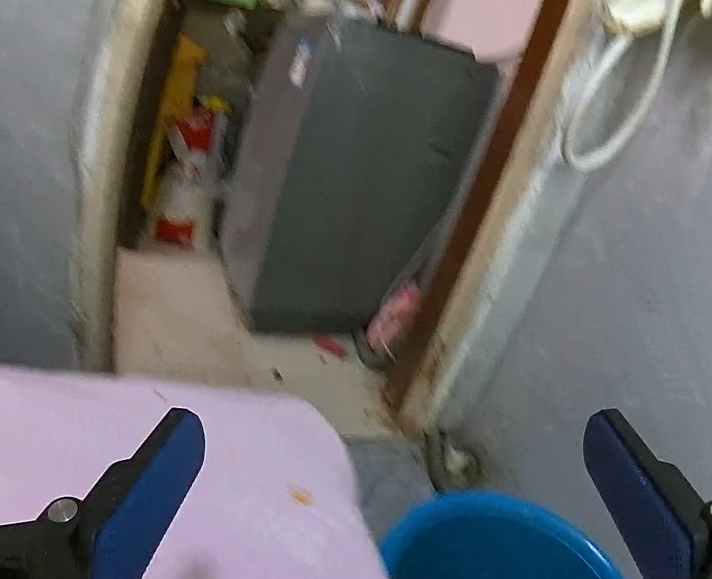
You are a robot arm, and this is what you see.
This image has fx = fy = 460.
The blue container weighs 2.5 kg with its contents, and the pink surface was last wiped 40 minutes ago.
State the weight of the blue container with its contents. The blue container weighs 2.5 kg with its contents.
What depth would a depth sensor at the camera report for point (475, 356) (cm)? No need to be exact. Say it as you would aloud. ninety-seven centimetres
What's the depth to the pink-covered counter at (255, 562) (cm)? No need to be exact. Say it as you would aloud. nineteen centimetres
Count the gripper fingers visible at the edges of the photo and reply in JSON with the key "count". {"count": 2}
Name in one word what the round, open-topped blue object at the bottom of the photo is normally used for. Holding
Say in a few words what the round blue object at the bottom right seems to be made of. Smooth, glossy plastic
